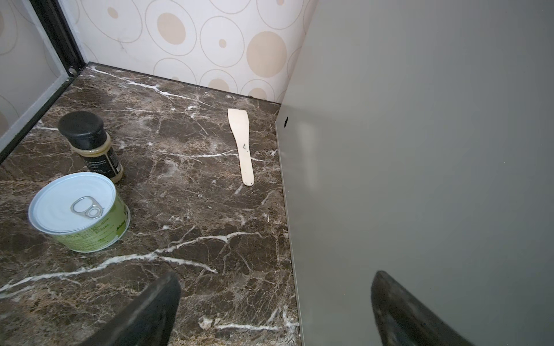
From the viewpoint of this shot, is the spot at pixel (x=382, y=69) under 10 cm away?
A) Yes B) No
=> B
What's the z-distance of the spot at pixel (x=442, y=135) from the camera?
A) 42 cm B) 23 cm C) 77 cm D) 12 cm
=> D
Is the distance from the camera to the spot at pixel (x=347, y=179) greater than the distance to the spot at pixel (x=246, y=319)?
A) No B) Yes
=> A
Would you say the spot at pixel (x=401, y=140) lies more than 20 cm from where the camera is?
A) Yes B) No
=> B
